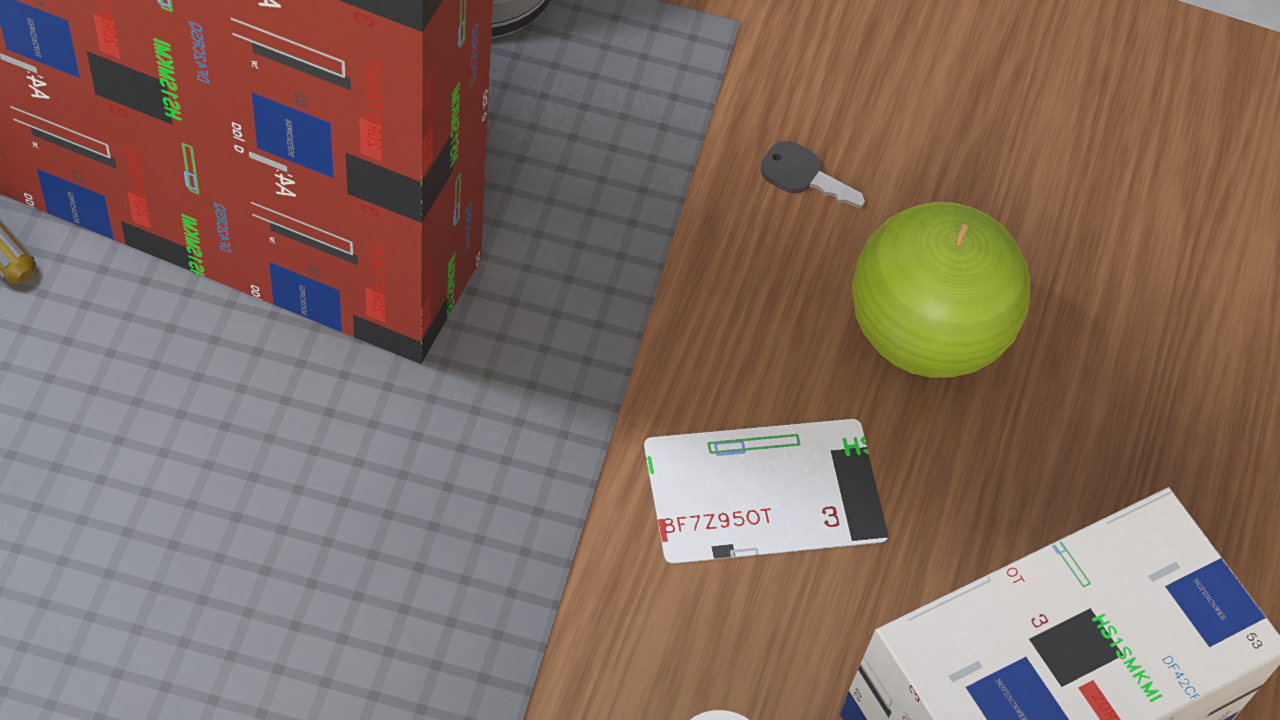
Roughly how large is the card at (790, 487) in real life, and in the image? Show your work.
Physical size ≈ 8.6 cm
Endpoints: (654, 501), (874, 479)
Size in the image = √((874 − 654)² + (501 − 479)²) = 221 px
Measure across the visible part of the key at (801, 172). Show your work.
Physical size ≈ 4.7 cm
Endpoints: (766, 155), (863, 203)
Size in the image = √((863 − 766)² + (203 − 155)²) = 108 px
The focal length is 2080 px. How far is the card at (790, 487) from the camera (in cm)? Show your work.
Depth = focal length × physical size ÷ size in the image = 2080 × 8.6 ÷ 221 = 80.9 cm
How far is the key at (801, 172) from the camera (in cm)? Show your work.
Depth = focal length × physical size ÷ size in the image = 2080 × 4.7 ÷ 108 = 90.5 cm
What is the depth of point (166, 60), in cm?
71.3
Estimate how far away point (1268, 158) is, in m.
0.905
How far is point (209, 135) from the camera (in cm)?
73.9
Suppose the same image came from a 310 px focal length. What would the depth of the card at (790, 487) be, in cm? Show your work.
Depth = focal length × physical size ÷ size in the image = 310 × 8.6 ÷ 221 = 12.1 cm
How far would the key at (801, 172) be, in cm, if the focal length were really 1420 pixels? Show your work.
Depth = focal length × physical size ÷ size in the image = 1420 × 4.7 ÷ 108 = 61.8 cm
